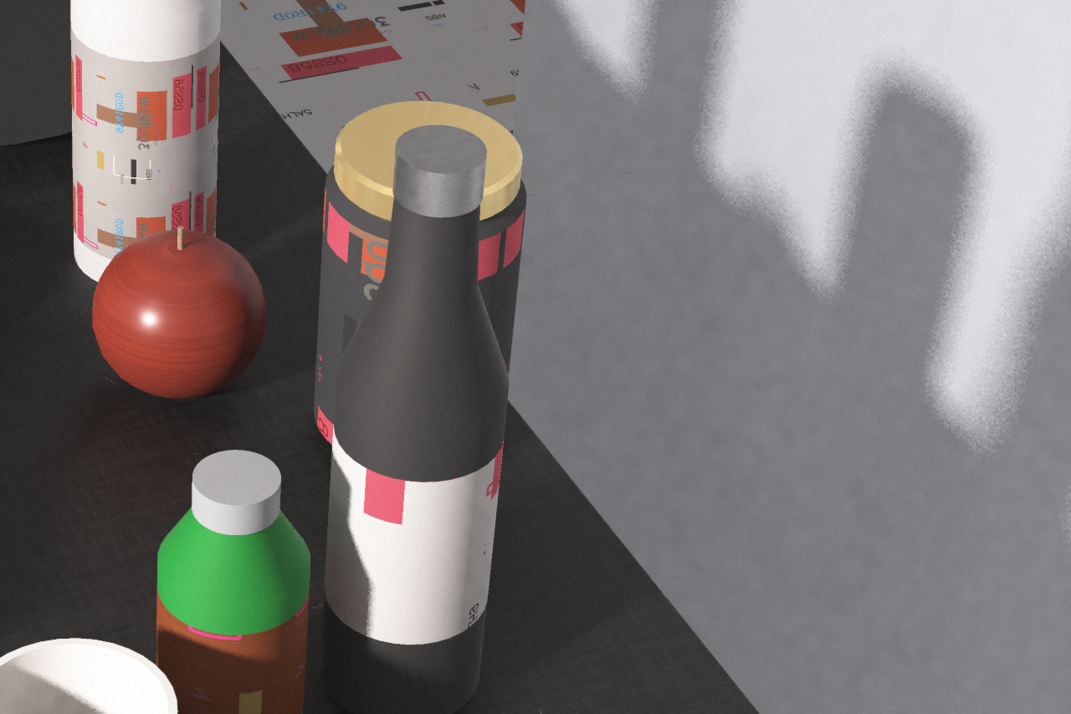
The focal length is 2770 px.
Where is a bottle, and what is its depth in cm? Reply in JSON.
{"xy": [234, 594], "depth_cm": 93.8}
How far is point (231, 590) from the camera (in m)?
0.938
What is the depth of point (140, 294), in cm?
112.3
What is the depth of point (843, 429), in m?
1.548
